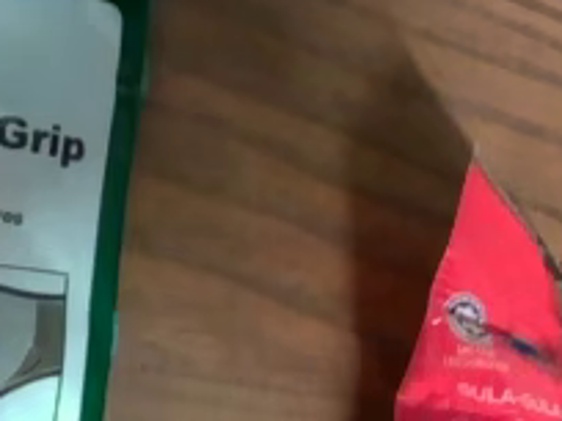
Is the surface at column 144, row 147 at less than 10 centimetres from the camera? (Y/N) Answer: N
When you look at this picture and think about how far things are from the camera, which would you say is nearer, the surface at column 53, row 185 or the surface at column 406, row 50? Answer: surface at column 53, row 185
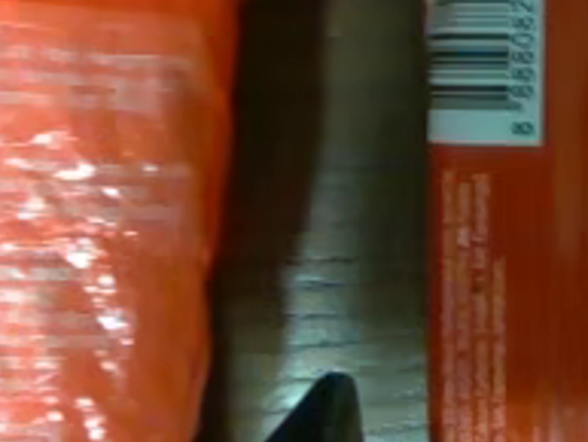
Is the surface at column 586, row 28 at less than 19 centimetres from the camera? (Y/N) Answer: Y
